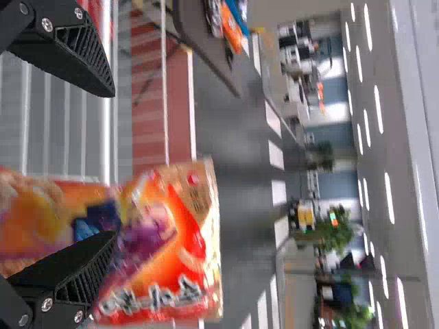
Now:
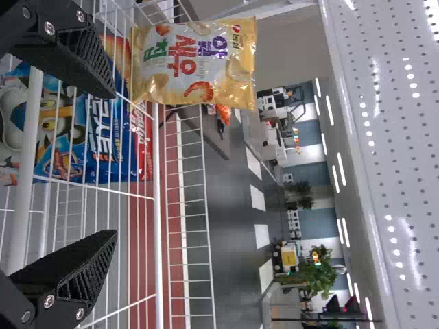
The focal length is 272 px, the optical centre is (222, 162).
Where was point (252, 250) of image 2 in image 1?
[267, 207]
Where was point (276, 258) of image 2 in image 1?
[293, 215]
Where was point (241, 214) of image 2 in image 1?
[257, 170]
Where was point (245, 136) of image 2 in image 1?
[265, 90]
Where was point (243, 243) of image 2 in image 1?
[259, 199]
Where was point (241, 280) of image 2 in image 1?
[255, 234]
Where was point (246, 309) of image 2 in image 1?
[259, 261]
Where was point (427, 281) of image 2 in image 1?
out of view
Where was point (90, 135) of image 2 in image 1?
out of view
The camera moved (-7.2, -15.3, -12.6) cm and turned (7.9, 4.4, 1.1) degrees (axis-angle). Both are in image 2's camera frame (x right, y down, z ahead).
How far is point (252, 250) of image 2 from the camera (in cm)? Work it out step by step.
In image 1: (267, 207)
Lens distortion: small
With the camera's turn undone = (267, 207) rotated by (-7.9, -4.4, -1.1) degrees = (248, 245)
Disparity in y = 245 - 250 = -5 px, too small to triangulate
Depth by eye ~ 512.3 cm
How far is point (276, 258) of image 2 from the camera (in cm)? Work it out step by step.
In image 1: (293, 215)
Lens distortion: small
With the camera's turn undone = (293, 215) rotated by (-7.9, -4.4, -1.1) degrees = (275, 253)
Disparity in y = 253 - 258 = -5 px, too small to triangulate
Depth by eye ~ 699.8 cm
